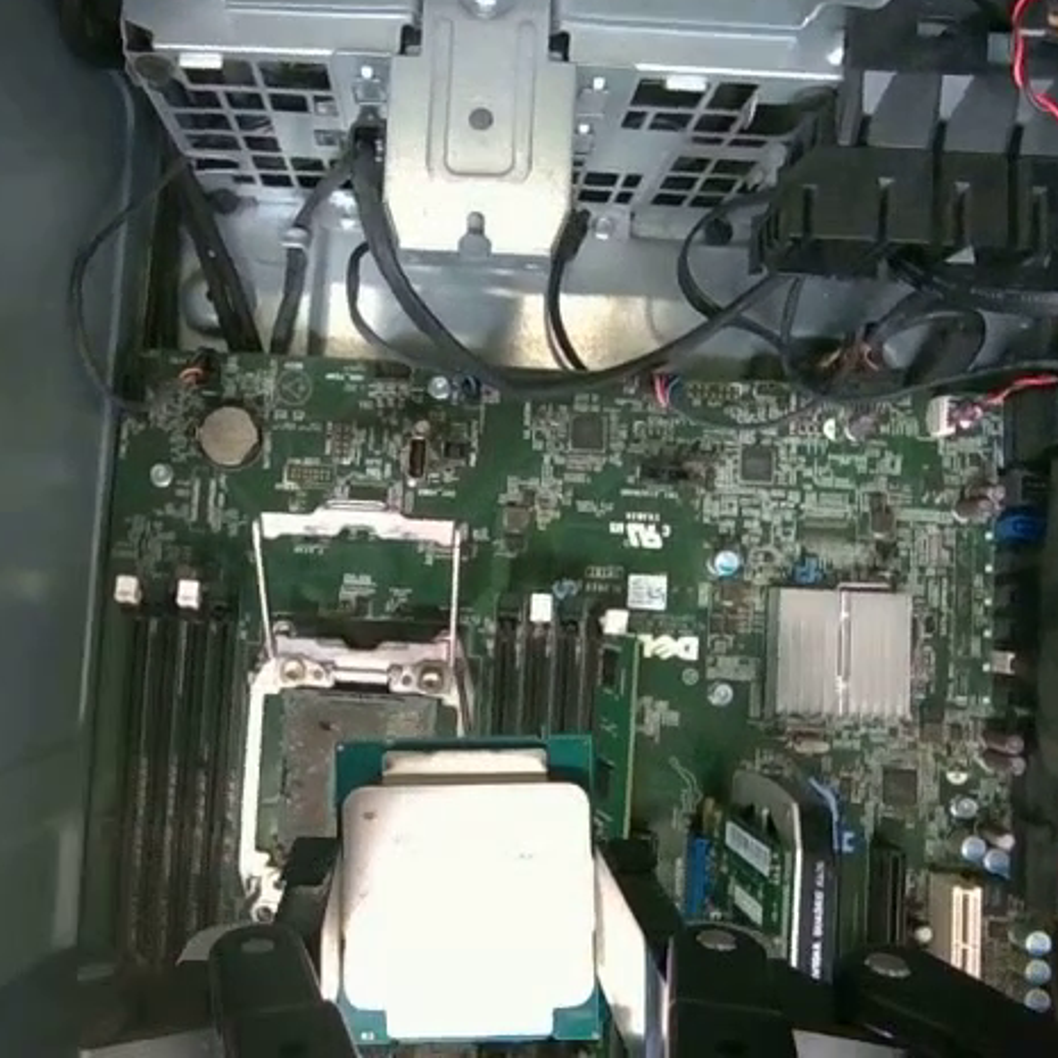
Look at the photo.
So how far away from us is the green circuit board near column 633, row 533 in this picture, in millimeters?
About 307 millimeters
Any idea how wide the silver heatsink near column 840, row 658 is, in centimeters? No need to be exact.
About 5 centimeters
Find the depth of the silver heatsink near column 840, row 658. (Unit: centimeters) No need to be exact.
About 29 centimeters
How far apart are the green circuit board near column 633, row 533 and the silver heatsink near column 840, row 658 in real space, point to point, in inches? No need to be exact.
About 3 inches
